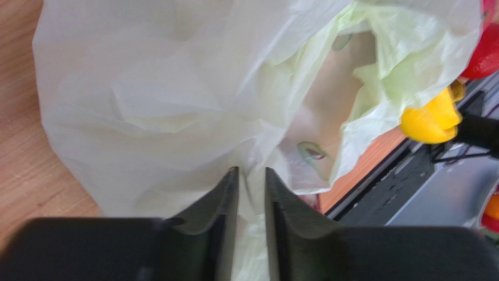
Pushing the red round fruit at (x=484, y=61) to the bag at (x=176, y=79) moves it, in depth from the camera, closer
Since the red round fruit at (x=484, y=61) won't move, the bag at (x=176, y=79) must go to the right in the image to meet it.
